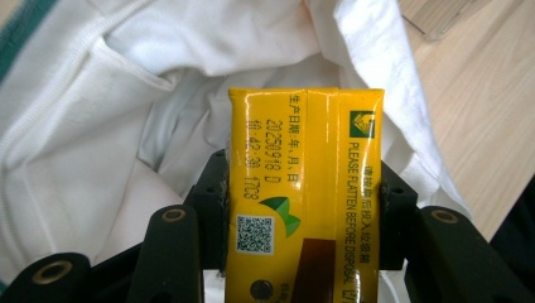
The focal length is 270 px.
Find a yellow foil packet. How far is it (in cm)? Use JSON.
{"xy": [303, 256], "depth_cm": 7.7}
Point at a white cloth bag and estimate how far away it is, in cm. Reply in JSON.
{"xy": [126, 67], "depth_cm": 12.8}
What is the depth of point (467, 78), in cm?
24.8
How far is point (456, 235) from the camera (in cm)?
6.3
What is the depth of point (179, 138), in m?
0.222
